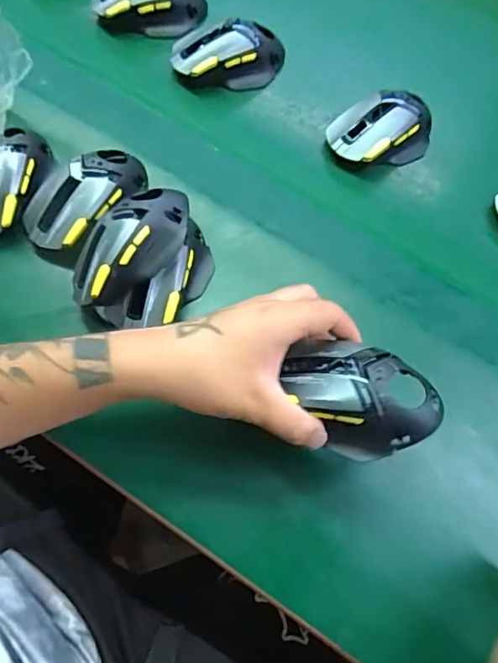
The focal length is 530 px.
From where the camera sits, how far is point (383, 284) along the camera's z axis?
1.507ft

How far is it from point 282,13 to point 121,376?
0.64 meters

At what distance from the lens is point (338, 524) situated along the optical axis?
38.2cm

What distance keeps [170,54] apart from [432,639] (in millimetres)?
567

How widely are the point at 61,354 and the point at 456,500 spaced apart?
0.30 m

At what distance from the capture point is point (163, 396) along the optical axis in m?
0.33

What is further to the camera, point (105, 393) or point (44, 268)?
point (44, 268)

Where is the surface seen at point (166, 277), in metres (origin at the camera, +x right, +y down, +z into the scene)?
(-0.065, -0.042, 0.417)

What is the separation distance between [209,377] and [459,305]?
252mm

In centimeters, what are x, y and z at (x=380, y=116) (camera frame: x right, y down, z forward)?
(12.2, -19.9, 49.6)

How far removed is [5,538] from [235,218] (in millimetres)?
331

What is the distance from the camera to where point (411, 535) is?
0.38 metres

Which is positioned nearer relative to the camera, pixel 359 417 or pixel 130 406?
pixel 359 417

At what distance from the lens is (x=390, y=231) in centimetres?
48.2

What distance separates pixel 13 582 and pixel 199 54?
492mm

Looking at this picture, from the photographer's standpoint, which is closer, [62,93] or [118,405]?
[118,405]

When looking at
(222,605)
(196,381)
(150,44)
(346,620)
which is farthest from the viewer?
(150,44)

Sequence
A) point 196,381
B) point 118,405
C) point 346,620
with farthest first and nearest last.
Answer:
point 118,405
point 346,620
point 196,381

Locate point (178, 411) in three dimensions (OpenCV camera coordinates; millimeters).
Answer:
(-59, 67, 436)

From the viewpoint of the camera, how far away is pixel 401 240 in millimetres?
478

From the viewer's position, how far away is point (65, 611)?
0.41m

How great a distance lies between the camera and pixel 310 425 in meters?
0.34

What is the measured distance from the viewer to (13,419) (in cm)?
32.7
